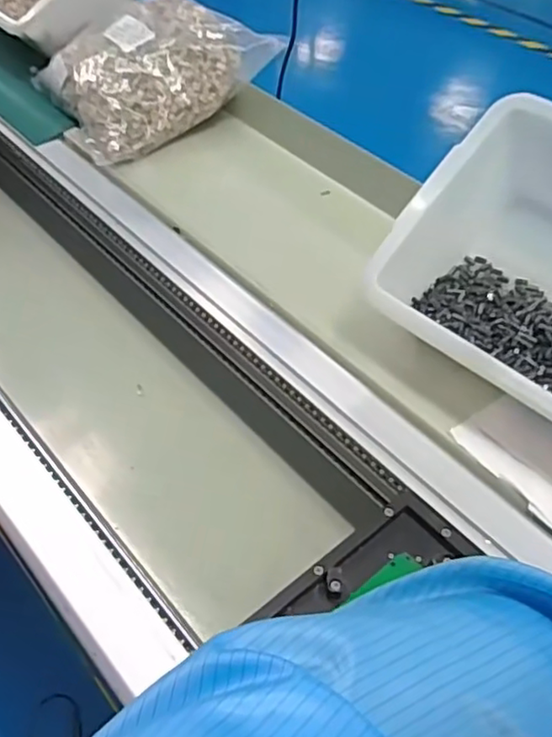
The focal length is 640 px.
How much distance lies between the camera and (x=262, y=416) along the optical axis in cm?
65.2

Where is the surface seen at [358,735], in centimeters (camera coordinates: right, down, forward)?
(2.9, 12.9, 21.1)

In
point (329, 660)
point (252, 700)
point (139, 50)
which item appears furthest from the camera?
point (139, 50)

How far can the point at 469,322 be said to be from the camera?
53.7cm

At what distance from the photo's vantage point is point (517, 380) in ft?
1.47

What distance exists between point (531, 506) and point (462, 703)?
0.24 meters

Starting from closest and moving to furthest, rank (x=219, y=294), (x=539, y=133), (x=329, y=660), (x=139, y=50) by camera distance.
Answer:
(x=329, y=660) < (x=539, y=133) < (x=219, y=294) < (x=139, y=50)

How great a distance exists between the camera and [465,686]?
240 mm

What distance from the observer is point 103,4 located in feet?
2.73

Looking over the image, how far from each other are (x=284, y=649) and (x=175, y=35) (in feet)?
2.38

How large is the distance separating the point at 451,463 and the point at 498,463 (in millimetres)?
35

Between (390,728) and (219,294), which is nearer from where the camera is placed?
(390,728)

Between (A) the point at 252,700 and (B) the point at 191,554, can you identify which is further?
(B) the point at 191,554

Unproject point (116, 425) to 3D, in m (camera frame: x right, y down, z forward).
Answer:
(-0.161, 0.059, 0.637)

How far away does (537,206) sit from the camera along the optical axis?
1.849 feet

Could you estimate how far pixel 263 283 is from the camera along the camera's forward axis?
645 mm

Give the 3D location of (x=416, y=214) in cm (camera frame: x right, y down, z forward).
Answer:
(11.0, -11.8, 51.7)

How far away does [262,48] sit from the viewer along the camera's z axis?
75.5cm

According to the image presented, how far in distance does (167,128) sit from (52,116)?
0.16 m

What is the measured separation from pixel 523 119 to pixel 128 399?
1.435 feet

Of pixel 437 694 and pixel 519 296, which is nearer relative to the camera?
pixel 437 694

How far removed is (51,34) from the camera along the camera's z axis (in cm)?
82.5

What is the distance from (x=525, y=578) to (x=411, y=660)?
0.211 feet
